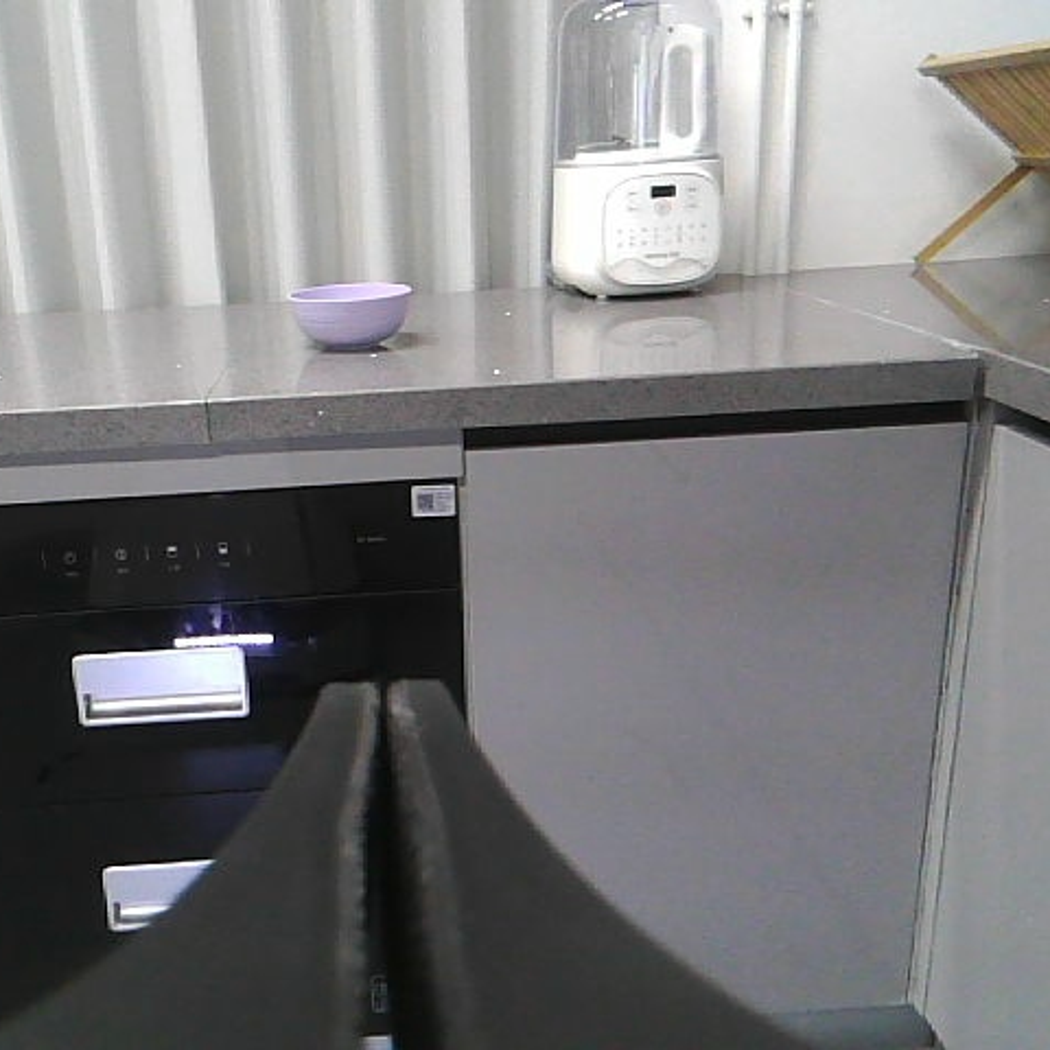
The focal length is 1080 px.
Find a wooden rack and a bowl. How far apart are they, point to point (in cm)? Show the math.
Wooden rack: at (1027, 88), depth ≈ 126.1 cm
Bowl: at (340, 316), depth ≈ 109.6 cm
Offset in the image plane ≈ 83.6 cm
Depth offset = 126.1 − 109.6 = 16.5 cm
Straight-line distance = √(offset in the image plane² + depth offset²) = √(83.6² + 16.5²) = 85.2 cm
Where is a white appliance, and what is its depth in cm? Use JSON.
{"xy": [637, 165], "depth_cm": 131.3}
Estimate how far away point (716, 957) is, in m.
1.16
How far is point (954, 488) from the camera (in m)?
1.00
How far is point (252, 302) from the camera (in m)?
1.54
